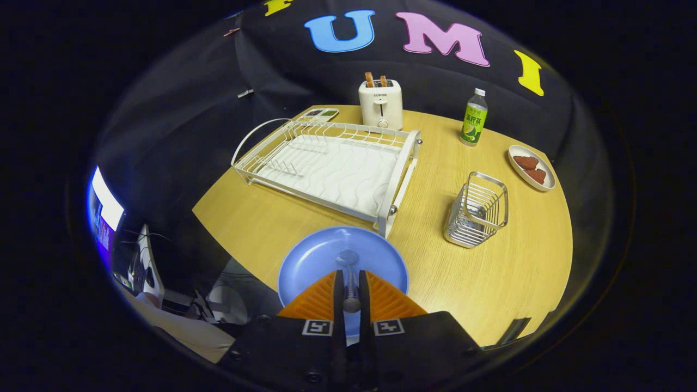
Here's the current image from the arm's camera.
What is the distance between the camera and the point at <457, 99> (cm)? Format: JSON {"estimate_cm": 50.0}
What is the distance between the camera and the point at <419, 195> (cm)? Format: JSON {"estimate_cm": 31.9}
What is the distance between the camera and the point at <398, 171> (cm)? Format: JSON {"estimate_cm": 21.0}
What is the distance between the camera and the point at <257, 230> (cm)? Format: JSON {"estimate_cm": 31.7}
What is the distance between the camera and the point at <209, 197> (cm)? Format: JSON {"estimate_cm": 42.0}
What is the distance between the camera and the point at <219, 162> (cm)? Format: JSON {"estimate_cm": 65.7}
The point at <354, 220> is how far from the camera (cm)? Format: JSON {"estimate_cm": 30.4}
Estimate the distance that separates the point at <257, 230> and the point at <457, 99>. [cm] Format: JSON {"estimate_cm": 83.0}
